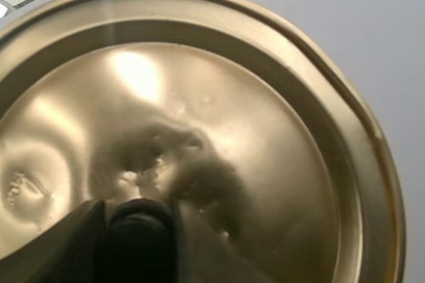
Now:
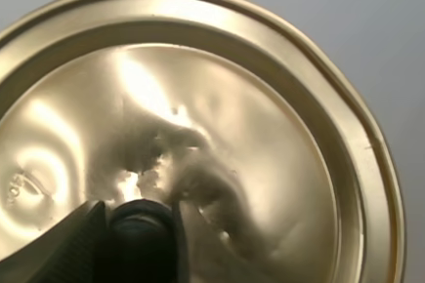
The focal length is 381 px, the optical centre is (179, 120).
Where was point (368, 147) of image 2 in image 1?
moved
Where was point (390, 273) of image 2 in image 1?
moved
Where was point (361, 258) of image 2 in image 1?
moved
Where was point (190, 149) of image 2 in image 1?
moved
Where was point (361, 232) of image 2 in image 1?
moved
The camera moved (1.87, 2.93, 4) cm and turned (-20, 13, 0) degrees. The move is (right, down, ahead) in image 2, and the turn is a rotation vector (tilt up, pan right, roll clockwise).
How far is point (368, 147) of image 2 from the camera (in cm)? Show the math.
Same point in image 1: it moved, so can't triangulate
Estimated depth ≈ 12.6 cm
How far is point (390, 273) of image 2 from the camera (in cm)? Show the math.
Same point in image 1: it moved, so can't triangulate
Estimated depth ≈ 12.4 cm
